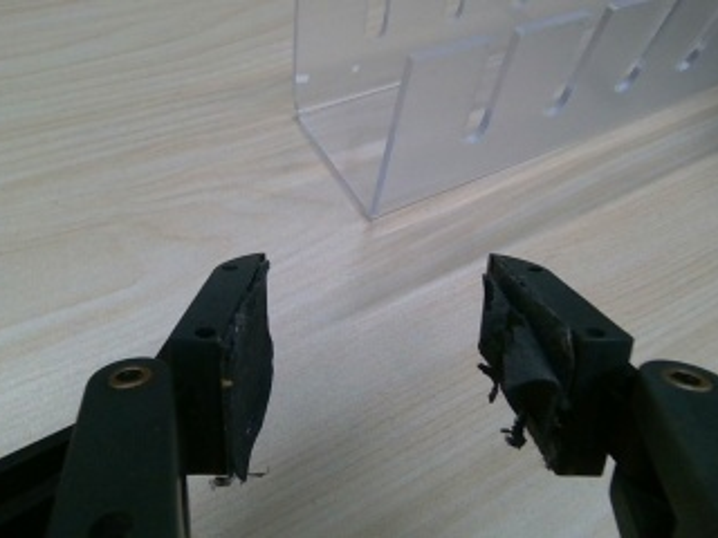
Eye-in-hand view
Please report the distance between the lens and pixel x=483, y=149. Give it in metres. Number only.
0.190
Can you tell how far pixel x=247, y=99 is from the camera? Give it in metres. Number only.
0.220
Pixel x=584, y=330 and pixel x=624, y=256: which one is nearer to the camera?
pixel x=584, y=330
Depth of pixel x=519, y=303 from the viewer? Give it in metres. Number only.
0.093
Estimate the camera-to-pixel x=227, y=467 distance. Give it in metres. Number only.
0.074
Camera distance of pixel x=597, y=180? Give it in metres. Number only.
0.219
